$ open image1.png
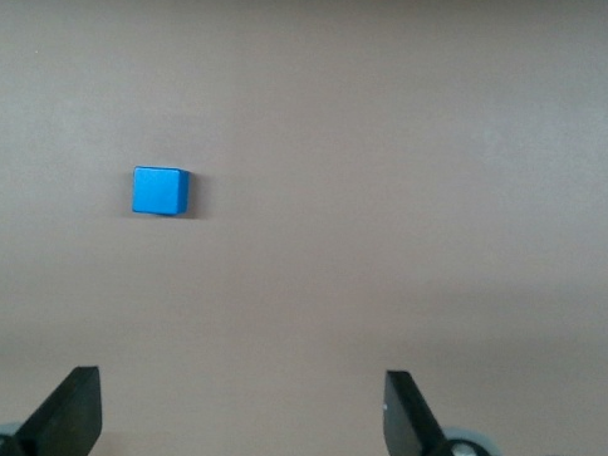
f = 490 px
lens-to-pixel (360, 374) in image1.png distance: 58.1 centimeters
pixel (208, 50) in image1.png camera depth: 54.6 centimeters
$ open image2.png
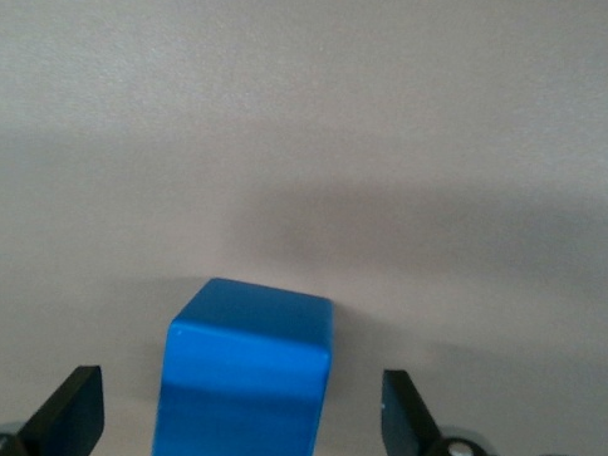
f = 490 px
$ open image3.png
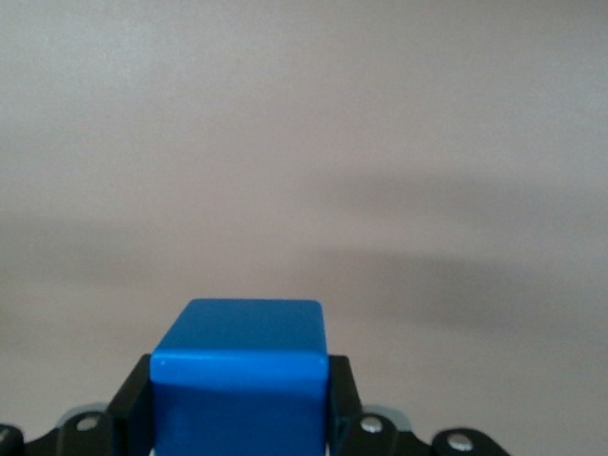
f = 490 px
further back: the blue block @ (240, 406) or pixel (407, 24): Pixel (407, 24)
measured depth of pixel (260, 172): 38.4 centimeters
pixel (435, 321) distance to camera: 41.3 centimeters
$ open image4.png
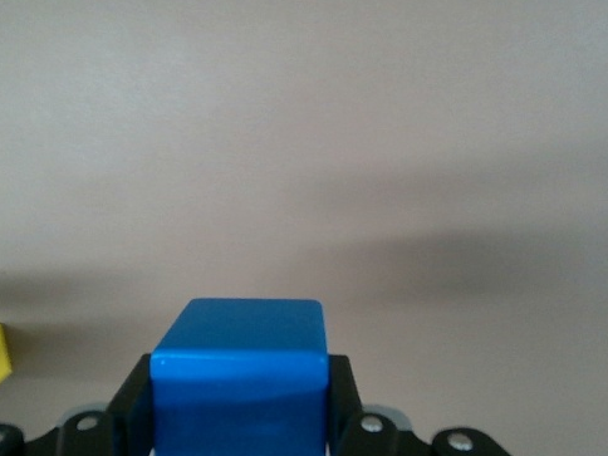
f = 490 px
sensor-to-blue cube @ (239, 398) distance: 13.6 centimeters
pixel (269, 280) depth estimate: 41.5 centimeters
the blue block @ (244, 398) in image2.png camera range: 14.5 centimeters
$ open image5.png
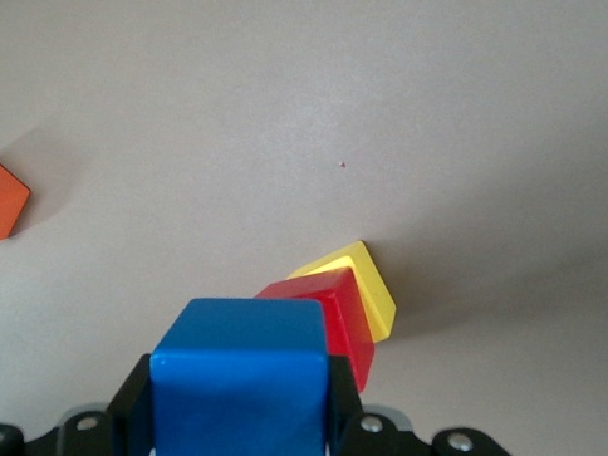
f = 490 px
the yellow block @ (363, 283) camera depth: 26.7 centimeters
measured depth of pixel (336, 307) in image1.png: 57.4 centimeters
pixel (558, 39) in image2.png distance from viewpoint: 16.9 centimeters
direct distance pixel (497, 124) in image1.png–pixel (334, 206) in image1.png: 20.9 centimeters
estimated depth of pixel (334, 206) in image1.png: 56.5 centimeters
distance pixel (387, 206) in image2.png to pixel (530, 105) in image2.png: 6.1 centimeters
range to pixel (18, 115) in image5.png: 36.5 centimeters
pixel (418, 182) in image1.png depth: 56.5 centimeters
